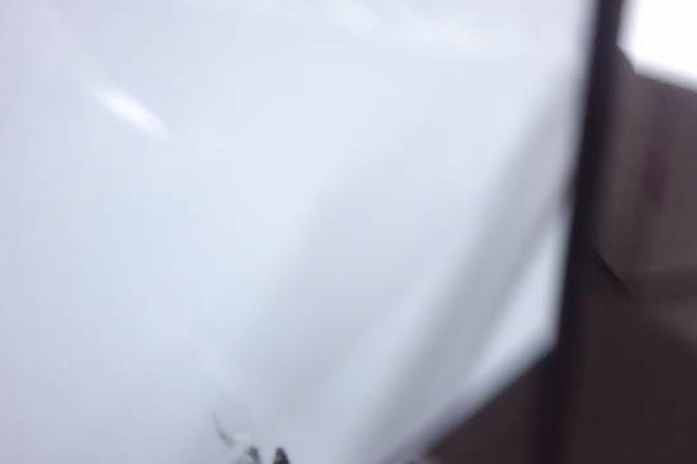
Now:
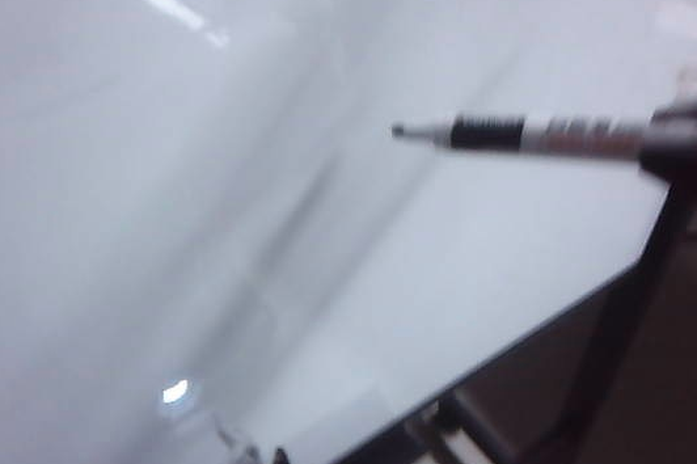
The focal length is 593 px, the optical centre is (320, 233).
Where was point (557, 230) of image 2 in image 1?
[453, 318]
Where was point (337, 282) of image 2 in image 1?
[226, 394]
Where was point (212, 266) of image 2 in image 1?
[91, 396]
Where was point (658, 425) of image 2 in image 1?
out of view
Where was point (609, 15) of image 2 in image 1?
[447, 137]
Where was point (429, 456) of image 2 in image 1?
out of view
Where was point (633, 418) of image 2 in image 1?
out of view
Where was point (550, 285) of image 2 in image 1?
[462, 368]
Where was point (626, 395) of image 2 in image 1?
[603, 460]
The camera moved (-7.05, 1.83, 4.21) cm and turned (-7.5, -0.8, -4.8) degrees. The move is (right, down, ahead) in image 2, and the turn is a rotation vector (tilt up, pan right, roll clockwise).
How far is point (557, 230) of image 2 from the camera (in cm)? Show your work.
Match in image 1: (453, 318)
Lens distortion: small
Corrected for the turn = (453, 318) rotated by (7.5, 0.8, 4.8) degrees = (456, 251)
Parallax in x = 456 − 557 = -101 px
Pixels from centre = 456 − 320 = 136 px
Depth = (focal length × move right − pixels from centre × move ahead) / parallax = (593 × (-7.05) − 136 × 4.21) / (-101) = (-4180.65 − 572.56) / (-101) = -4753.21 / (-101) = 47.1 cm
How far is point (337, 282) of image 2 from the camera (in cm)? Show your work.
Match in image 1: (226, 394)
Lens distortion: small
Corrected for the turn = (226, 394) rotated by (7.5, 0.8, 4.8) degrees = (227, 305)
Parallax in x = 227 − 337 = -110 px
Pixels from centre = 227 − 320 = -93 px
Depth = (focal length × move right − pixels from centre × move ahead) / parallax = (593 × (-7.05) − (-93) × 4.21) / (-110) = (-4180.65 − (-391.53)) / (-110) = -3789.12 / (-110) = 34.4 cm
